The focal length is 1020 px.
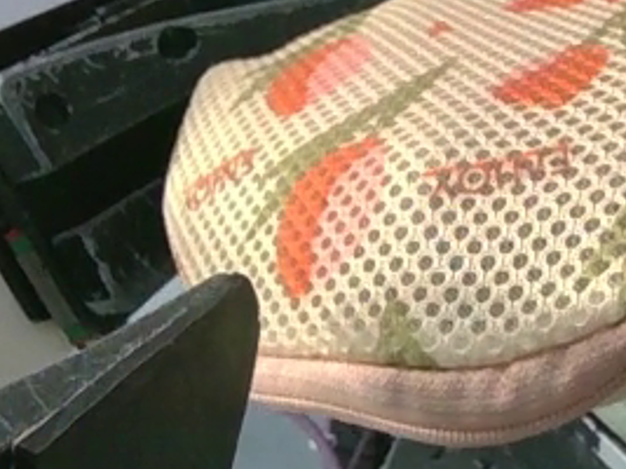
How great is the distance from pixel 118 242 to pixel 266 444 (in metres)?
0.590

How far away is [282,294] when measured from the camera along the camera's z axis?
16.4 cm

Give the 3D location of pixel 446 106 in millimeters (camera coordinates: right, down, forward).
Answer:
(23, -22, 174)

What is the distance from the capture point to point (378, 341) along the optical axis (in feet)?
0.483

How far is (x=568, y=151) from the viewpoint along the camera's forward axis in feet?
0.489

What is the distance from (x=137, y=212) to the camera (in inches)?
9.30

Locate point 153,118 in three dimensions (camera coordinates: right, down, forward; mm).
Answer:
(-34, -26, 239)

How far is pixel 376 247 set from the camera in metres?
0.154

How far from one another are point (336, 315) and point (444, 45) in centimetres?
7.0

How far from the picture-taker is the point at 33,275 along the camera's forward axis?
236 millimetres

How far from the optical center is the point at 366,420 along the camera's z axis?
0.498ft

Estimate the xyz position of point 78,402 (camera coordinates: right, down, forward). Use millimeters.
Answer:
(-21, 15, 101)

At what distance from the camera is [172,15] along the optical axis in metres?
0.274

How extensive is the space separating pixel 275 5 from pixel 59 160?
6.4cm

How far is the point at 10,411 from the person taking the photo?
0.329 ft
